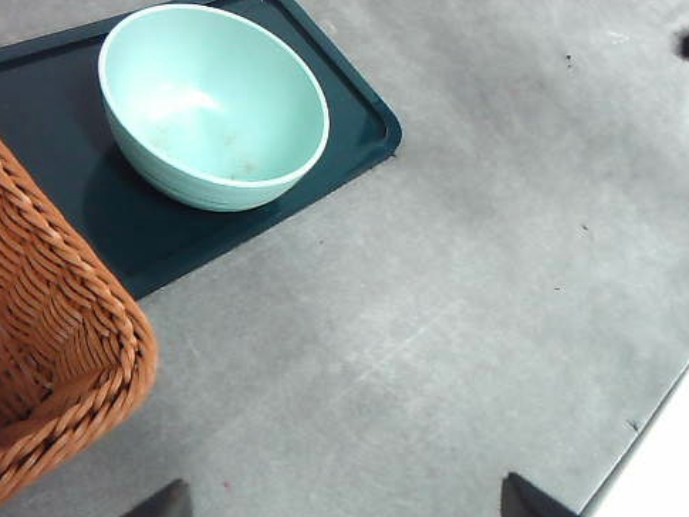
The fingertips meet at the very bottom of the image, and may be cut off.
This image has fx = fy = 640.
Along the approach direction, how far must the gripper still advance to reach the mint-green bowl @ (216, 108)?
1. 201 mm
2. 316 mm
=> 2. 316 mm
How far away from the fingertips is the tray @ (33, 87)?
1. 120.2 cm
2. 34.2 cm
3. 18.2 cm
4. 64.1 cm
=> 2. 34.2 cm
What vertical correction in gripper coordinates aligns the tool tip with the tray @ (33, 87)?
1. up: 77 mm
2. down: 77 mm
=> 1. up: 77 mm
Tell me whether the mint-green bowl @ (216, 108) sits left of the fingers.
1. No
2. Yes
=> 2. Yes
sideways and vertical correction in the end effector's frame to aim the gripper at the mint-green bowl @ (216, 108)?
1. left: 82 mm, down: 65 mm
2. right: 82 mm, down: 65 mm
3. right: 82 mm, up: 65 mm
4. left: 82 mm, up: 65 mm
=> 4. left: 82 mm, up: 65 mm
